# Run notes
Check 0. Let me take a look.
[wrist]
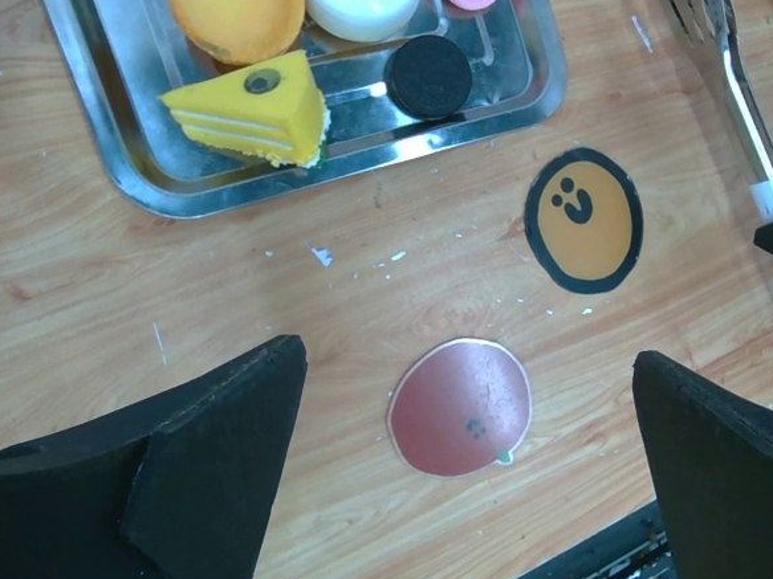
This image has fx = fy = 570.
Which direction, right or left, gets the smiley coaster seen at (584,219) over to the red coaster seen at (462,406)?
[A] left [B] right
[A]
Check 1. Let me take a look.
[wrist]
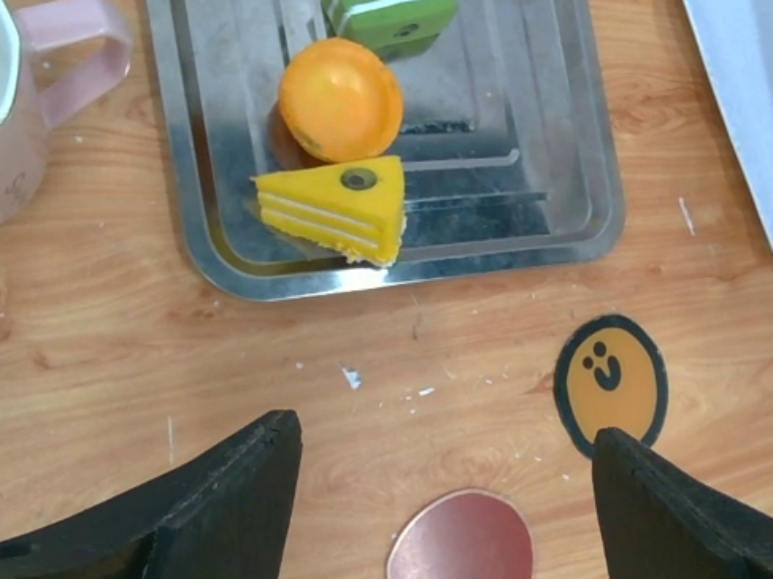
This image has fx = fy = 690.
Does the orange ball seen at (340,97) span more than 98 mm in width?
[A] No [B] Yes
[A]
